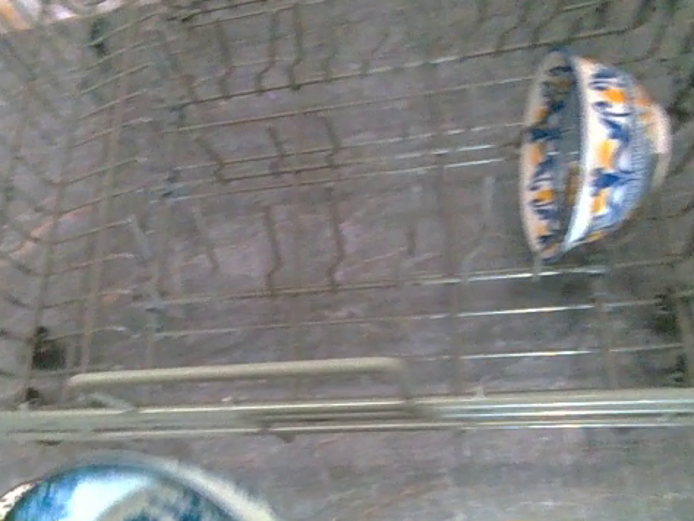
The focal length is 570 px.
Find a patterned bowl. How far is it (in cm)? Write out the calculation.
Location: (598, 136)
Edge pixels: (585, 242), (605, 64)
Size in the image = sqrt((605 - 585)^2 + (242 - 64)^2) = 179 px
Actual size ≈ 9.2 cm
Depth = focal length * actual size / size in the image = 570 * 9.2 / 179 = 29.3 cm
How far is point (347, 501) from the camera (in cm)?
38.4
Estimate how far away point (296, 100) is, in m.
0.51
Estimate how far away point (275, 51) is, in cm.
53.2
